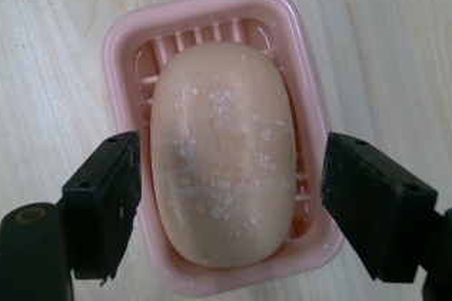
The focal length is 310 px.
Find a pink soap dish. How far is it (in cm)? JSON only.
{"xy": [246, 15], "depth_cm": 13.2}
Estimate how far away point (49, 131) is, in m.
0.161
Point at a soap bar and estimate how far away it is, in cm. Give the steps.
Pixel: (223, 149)
Edges: (223, 42), (223, 267)
Size in pixels = 267 - 42 = 225 px
Physical size ~ 9.0 cm
Distance = focal length * physical size / size in pixels = 310 * 9.0 / 225 = 12.4 cm
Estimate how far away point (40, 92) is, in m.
0.161
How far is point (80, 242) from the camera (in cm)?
6.7
